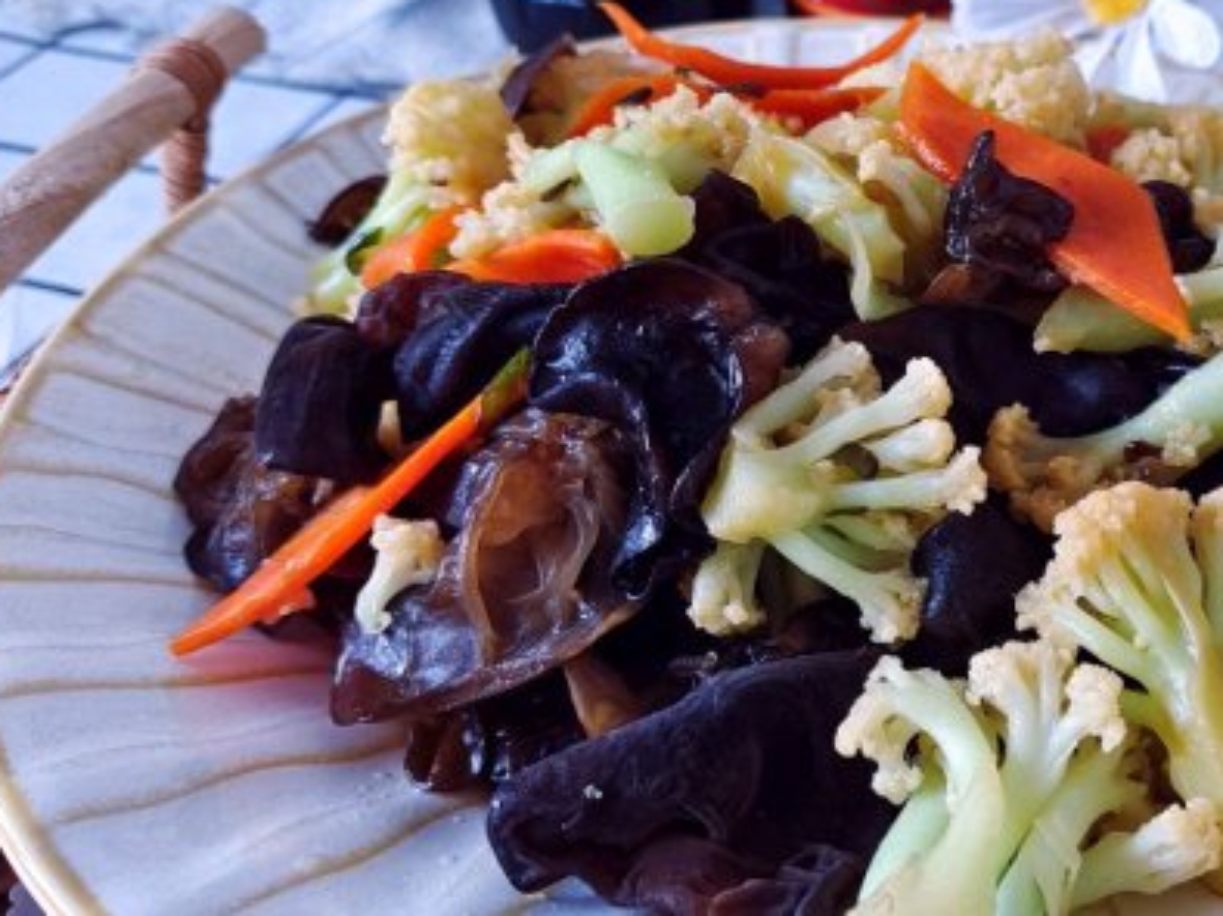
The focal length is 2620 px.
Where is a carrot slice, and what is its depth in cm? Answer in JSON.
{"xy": [349, 520], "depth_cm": 36.7}
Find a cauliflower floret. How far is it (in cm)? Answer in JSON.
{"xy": [1174, 659], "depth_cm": 34.0}
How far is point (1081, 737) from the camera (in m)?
0.335
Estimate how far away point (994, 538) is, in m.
0.353
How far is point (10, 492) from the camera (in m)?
0.377
